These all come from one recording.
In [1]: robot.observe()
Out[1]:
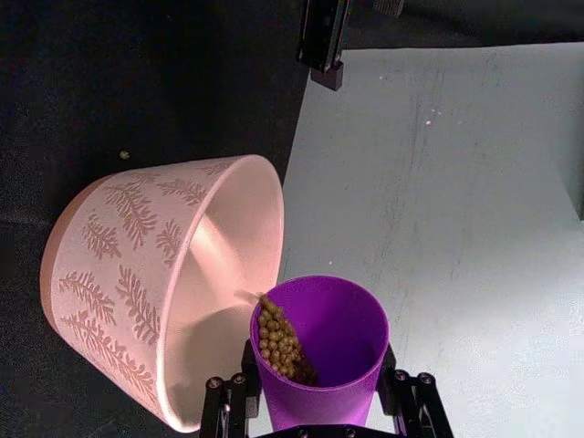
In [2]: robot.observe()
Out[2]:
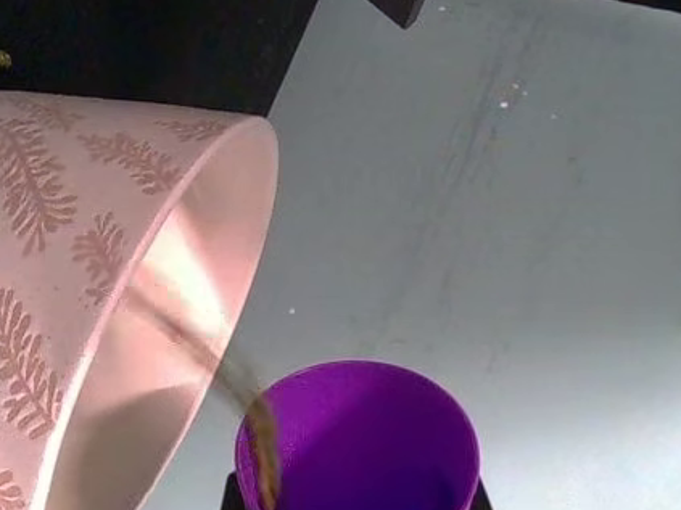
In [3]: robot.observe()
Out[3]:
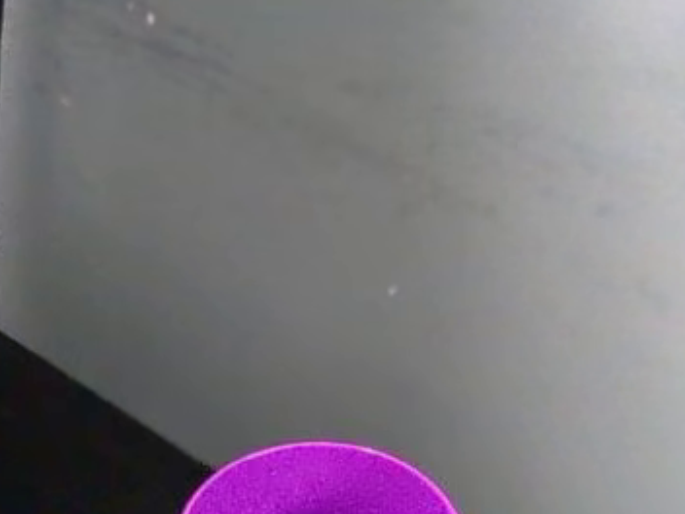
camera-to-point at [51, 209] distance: 86 centimeters
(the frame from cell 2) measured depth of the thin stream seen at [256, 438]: 15 centimeters
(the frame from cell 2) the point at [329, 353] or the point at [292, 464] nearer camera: The point at [292, 464]
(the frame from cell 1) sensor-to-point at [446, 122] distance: 73 centimeters
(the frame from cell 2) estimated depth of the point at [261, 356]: 74 centimeters
